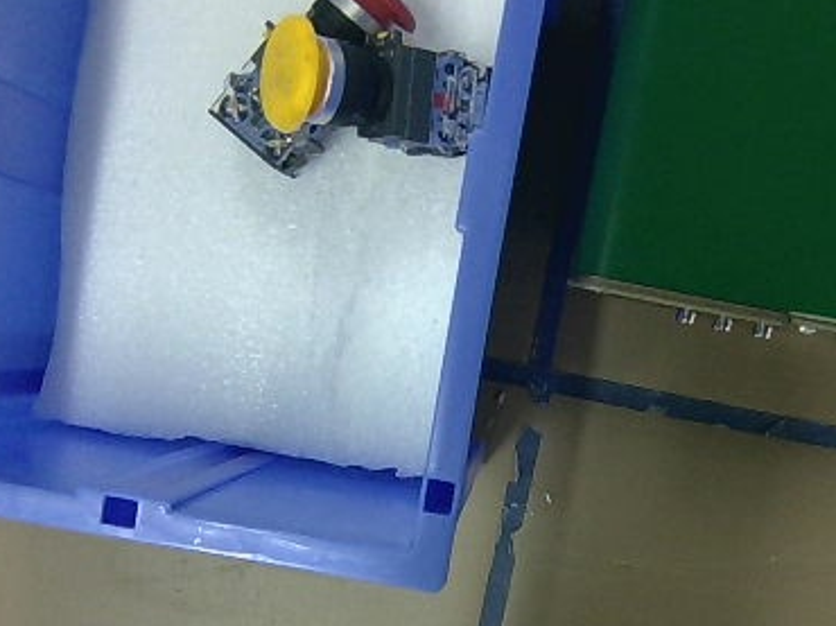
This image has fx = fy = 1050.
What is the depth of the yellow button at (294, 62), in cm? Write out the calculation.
True size ≈ 3.8 cm
Edges: (294, 16), (294, 129)
Size in the image = 129 − 16 = 113 px
Depth = focal length × true size / size in the image = 1050 × 3.8 / 113 = 35.3 cm
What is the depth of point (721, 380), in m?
0.443
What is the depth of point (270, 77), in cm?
35.9
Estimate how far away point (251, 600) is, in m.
0.454
